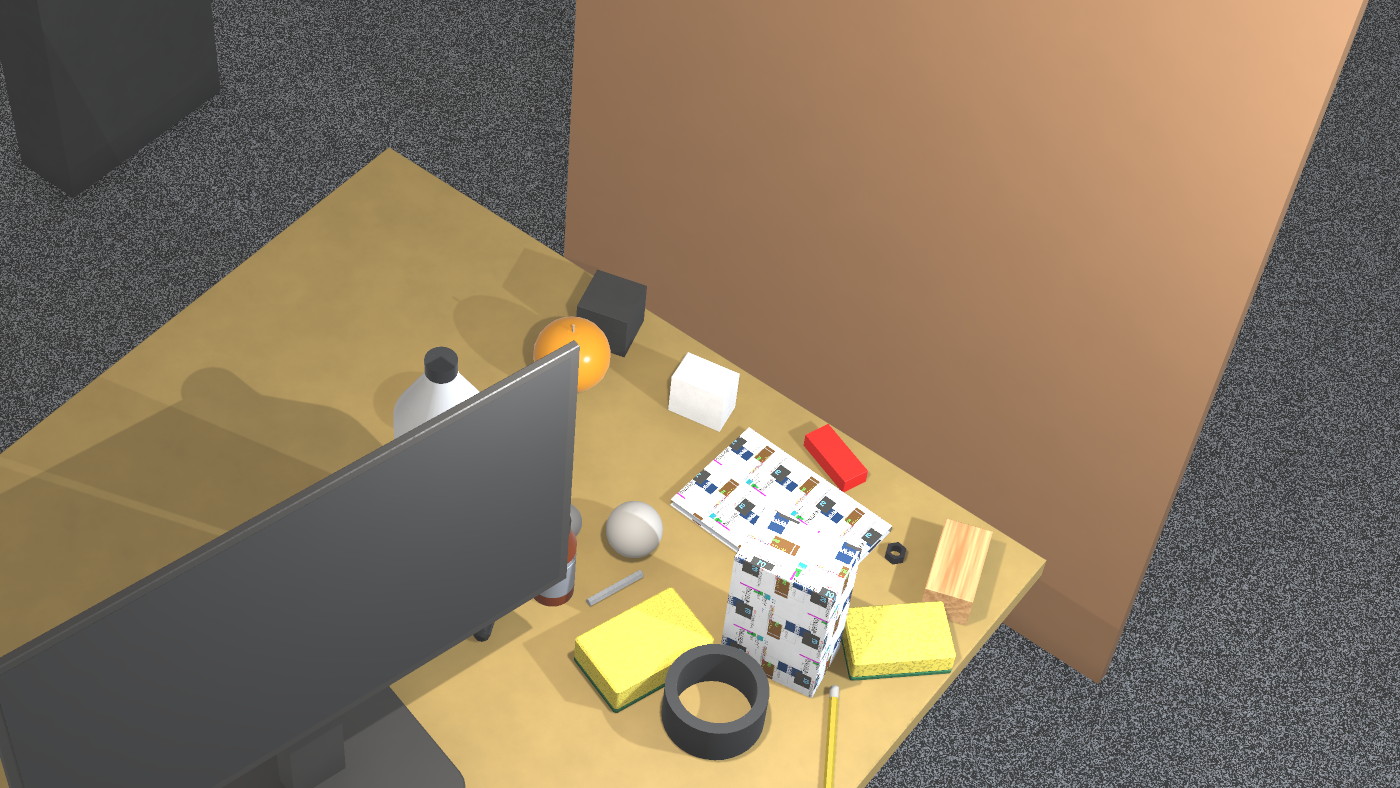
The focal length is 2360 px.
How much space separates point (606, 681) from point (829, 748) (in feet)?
0.720

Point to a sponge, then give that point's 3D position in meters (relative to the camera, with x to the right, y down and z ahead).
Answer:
(638,648), at (-0.058, 0.242, 2.240)

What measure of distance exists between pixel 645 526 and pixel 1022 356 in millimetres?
661

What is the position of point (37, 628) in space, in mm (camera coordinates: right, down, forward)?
(-632, 224, 2247)

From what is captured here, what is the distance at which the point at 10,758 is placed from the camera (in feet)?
5.838

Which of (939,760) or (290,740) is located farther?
(939,760)

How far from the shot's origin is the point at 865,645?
7.451 feet

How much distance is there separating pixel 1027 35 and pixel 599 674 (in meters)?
0.811

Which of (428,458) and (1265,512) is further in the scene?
(1265,512)

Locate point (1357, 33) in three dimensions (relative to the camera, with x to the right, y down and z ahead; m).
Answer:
(1.102, -0.604, 3.949)

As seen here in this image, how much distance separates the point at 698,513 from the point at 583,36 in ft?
2.632

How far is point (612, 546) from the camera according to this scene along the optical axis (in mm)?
2332

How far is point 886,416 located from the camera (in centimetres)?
301.9

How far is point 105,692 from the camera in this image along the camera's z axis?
180.4 centimetres

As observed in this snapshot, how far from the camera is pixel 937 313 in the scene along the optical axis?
2.831 metres

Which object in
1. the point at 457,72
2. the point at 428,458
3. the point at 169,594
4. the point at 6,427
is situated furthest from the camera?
the point at 457,72

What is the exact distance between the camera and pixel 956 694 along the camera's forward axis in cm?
305.9

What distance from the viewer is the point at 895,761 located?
117.67 inches
